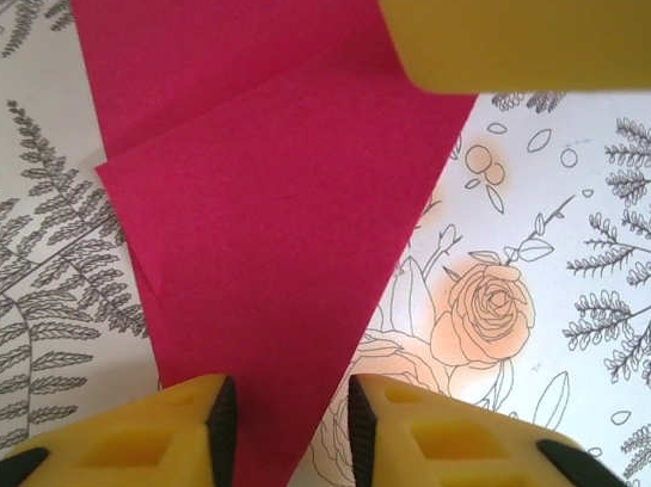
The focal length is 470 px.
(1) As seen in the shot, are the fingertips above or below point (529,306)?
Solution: below
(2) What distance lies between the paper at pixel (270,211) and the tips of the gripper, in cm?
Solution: 4.0
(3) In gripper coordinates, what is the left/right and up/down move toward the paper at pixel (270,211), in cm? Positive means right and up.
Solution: [-0.5, 2.7]
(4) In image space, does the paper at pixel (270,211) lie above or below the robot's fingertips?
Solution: above
